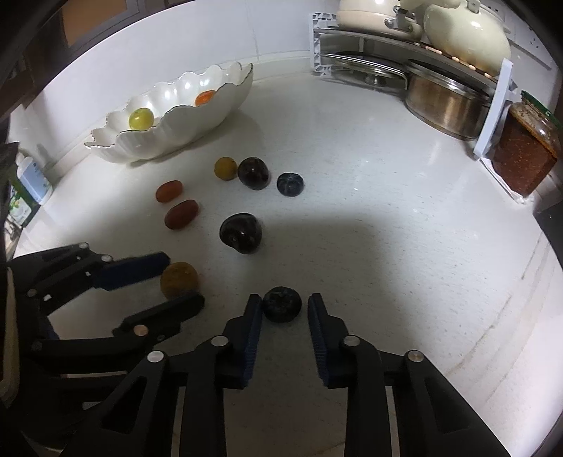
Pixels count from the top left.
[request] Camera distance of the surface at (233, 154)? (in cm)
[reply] It's roughly 22.1cm from the lens.
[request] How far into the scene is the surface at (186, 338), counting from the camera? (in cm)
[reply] Maybe 11.9cm.
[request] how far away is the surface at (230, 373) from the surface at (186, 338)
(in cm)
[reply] Around 7.1cm, point to point.
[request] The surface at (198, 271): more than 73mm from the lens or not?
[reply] Yes
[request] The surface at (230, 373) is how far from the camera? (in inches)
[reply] 2.6in from the camera.
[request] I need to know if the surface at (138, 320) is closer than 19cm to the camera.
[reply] Yes
